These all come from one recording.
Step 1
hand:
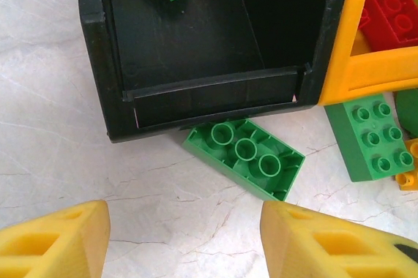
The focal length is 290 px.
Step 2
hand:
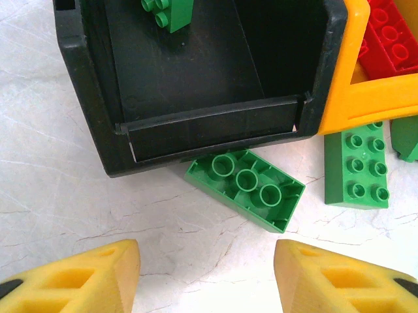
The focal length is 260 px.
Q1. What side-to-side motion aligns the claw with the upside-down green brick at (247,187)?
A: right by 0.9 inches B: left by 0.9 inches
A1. A

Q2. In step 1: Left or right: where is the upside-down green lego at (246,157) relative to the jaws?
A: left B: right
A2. B

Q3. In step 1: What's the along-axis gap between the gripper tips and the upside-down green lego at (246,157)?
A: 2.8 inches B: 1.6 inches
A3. A

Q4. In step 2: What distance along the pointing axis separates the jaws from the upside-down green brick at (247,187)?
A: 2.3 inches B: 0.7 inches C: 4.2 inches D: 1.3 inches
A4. A

